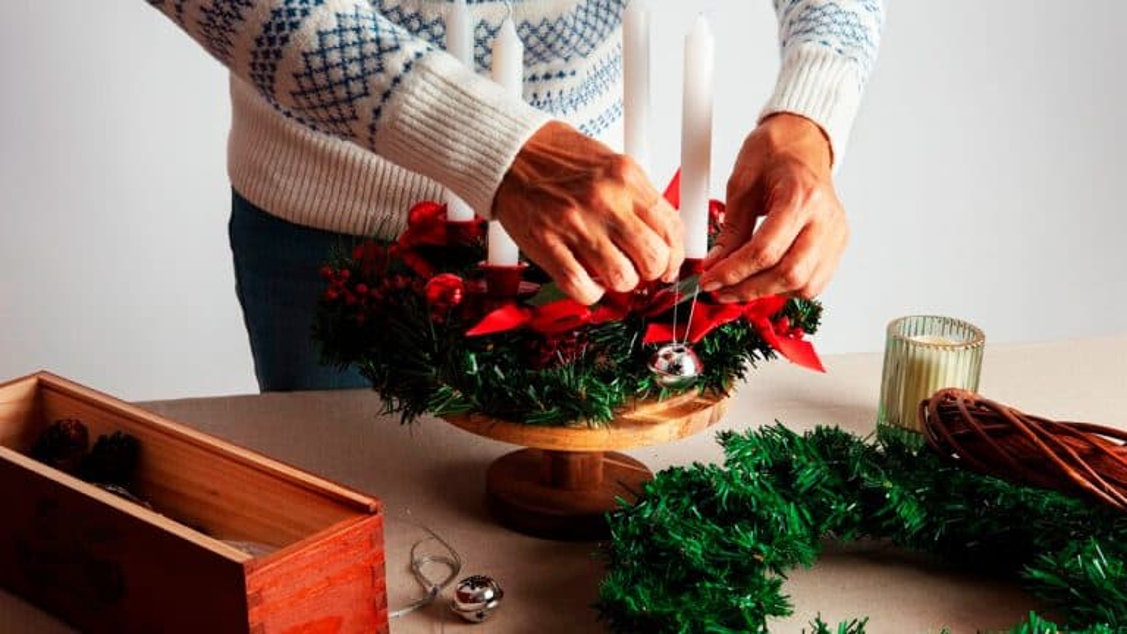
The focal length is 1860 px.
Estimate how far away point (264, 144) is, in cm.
161.8
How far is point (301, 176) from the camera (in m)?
1.590
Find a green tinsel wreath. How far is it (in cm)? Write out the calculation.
Position in the image: (502, 363)
Endpoints: (317, 323), (810, 332)
Size in the image = √((810 − 317)² + (332 − 323)²) = 493 px
Actual size ≈ 34.2 cm
Depth = focal length × actual size ÷ size in the image = 1860 × 34.2 ÷ 493 = 129.0 cm
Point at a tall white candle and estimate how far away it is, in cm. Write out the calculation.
Position in the image: (514, 85)
Endpoints: (502, 264), (508, 18)
Size in the image = √((508 − 502)² + (264 − 18)²) = 246 px
Actual size ≈ 17.0 cm
Depth = focal length × actual size ÷ size in the image = 1860 × 17.0 ÷ 246 = 128.5 cm
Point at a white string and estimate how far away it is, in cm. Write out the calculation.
Position in the image: (423, 577)
Endpoints: (408, 614), (443, 539)
Size in the image = √((443 − 408)² + (614 − 539)²) = 83 px
Actual size ≈ 5.7 cm
Depth = focal length × actual size ÷ size in the image = 1860 × 5.7 ÷ 83 = 127.7 cm
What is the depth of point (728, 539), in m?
1.234
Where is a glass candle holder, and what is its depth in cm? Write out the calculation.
Position in the image: (925, 369)
Endpoints: (878, 435), (961, 320)
Size in the image = √((961 − 878)² + (435 − 320)²) = 142 px
Actual size ≈ 11.3 cm
Depth = focal length × actual size ÷ size in the image = 1860 × 11.3 ÷ 142 = 148.0 cm
